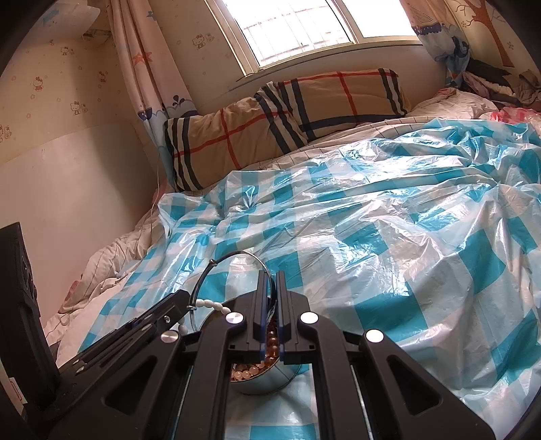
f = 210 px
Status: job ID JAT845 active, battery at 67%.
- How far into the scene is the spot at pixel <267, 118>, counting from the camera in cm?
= 79.2
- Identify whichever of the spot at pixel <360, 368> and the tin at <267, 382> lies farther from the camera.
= tin at <267, 382>
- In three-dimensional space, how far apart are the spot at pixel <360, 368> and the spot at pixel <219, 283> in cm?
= 26.7
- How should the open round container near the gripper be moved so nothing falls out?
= Keep it upright and move slowly.
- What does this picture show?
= It shows a black gripper at an open round container on a bed with a checked sheet, with pillows and a window behind.
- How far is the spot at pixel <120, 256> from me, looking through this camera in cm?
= 58.9
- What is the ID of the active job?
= The active job ID is JAT845.
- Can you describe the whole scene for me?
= A black gripper reaches over a bed covered with a crinkled blue-and-white checked sheet, with a round metal container between its jaws. Two brown striped pillows lie against the wall at the back. There is a bright window above them, with patterned curtains on either side.
